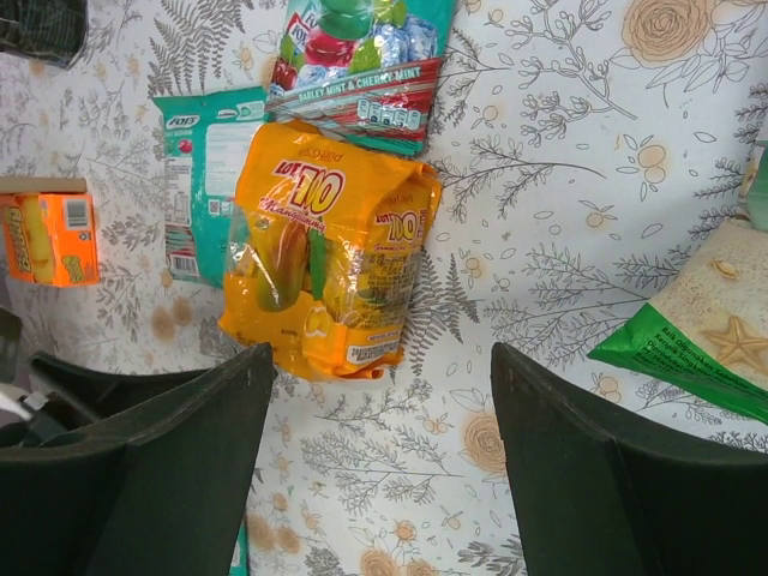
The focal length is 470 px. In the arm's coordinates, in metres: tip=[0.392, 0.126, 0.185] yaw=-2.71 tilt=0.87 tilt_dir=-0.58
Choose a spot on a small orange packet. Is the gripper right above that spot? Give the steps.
Small orange packet: at (334, 216)
Going straight down, the gripper lands at: (529, 285)
Gap right in the picture ≈ -0.098 m
Gap up in the picture ≈ 0.042 m
Picture right, in the arm's axes = (cos(yaw), sin(yaw)) = (cos(-2.71), sin(-2.71)) = (-0.908, -0.418)
Picture up, in the arm's axes = (-sin(yaw), cos(yaw)) = (0.418, -0.908)
Move = gap right · picture right + gap up · picture up = -0.098 · (-0.908, -0.418) + 0.042 · (0.418, -0.908) = (0.107, 0.003) m
New position = tip + move = (0.392, 0.126) + (0.107, 0.003) = (0.499, 0.129) m
Length of the move = √(0.107² + 0.003²) = 0.107 m
Lined up (within 0.02 m)? 0.107 ≥ 0.02, so no
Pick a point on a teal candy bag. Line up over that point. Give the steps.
Teal candy bag: at (209, 131)
Going straight down, the gripper lands at: (529, 285)
Gap right in the picture ≈ -0.261 m
Gap up in the picture ≈ 0.110 m
Picture right, in the arm's axes = (cos(yaw), sin(yaw)) = (cos(-2.71), sin(-2.71)) = (-0.908, -0.418)
Picture up, in the arm's axes = (-sin(yaw), cos(yaw)) = (0.418, -0.908)
Move = gap right · picture right + gap up · picture up = -0.261 · (-0.908, -0.418) + 0.110 · (0.418, -0.908) = (0.283, 0.009) m
New position = tip + move = (0.392, 0.126) + (0.283, 0.009) = (0.675, 0.135) m
Length of the move = √(0.283² + 0.009²) = 0.283 m
Lined up before the move (within 0.02 m)? 0.283 ≥ 0.02, so no
